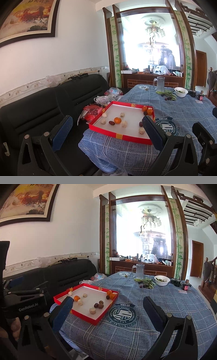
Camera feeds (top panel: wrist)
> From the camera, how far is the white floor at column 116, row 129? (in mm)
306 millimetres from the camera.
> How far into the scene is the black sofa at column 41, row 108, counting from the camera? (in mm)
Depth: 623 millimetres.
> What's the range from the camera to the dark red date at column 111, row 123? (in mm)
Around 331 millimetres.
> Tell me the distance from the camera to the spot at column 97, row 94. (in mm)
The spot at column 97, row 94 sits about 1270 millimetres away.
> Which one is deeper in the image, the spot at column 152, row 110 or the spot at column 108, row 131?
Farther: the spot at column 152, row 110
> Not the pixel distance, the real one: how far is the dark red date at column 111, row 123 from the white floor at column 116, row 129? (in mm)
They're about 35 millimetres apart.
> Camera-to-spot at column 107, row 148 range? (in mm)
I'd estimate 234 millimetres.
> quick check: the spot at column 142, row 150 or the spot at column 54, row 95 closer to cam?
the spot at column 142, row 150
